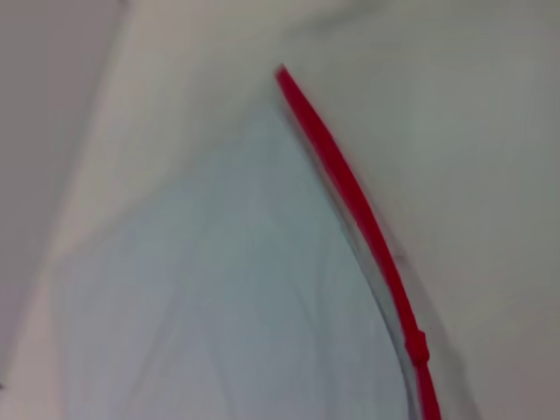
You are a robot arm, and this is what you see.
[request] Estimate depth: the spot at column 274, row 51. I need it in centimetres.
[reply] I'd say 43.9 centimetres.
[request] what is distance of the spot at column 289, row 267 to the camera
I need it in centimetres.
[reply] Approximately 33.2 centimetres.
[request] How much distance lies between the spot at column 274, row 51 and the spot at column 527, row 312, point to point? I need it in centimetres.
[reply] I get 28.1 centimetres.
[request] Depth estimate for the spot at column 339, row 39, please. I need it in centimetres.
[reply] 39.8 centimetres or so.
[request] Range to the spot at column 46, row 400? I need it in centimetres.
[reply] Estimated at 41.4 centimetres.
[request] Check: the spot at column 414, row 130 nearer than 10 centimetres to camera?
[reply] No.
